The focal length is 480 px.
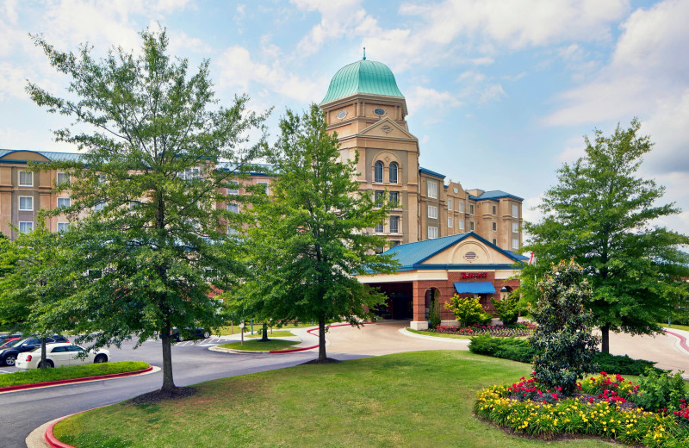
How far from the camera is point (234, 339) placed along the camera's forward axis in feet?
124

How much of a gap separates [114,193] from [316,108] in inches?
410

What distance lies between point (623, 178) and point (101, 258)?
20205 millimetres

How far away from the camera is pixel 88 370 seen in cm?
2181

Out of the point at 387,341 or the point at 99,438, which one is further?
the point at 387,341

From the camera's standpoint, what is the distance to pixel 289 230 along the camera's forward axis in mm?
20516

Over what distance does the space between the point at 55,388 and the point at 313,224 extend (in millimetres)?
12291

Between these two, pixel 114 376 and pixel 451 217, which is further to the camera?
pixel 451 217

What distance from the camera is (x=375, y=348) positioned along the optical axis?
98.4ft

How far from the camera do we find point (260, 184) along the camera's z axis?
54.5 ft

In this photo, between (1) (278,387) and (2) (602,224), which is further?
(2) (602,224)

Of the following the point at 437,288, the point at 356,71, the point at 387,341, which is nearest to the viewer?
the point at 387,341

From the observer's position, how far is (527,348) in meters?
22.5

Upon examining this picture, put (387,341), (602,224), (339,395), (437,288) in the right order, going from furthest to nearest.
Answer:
(437,288)
(387,341)
(602,224)
(339,395)

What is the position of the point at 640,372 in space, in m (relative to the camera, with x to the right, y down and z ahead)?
(11.36, 5.71, 18.62)

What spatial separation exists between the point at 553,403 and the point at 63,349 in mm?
22953

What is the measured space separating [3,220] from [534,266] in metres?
58.9

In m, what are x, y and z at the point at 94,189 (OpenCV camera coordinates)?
(-7.66, -1.04, 14.84)

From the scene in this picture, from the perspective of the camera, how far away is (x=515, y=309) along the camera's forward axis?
128 feet

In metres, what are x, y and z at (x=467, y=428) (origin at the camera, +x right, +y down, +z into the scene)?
(3.01, 5.01, 11.88)

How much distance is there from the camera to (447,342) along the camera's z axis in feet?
106

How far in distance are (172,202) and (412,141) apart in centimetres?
4447

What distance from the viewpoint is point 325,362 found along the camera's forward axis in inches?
863
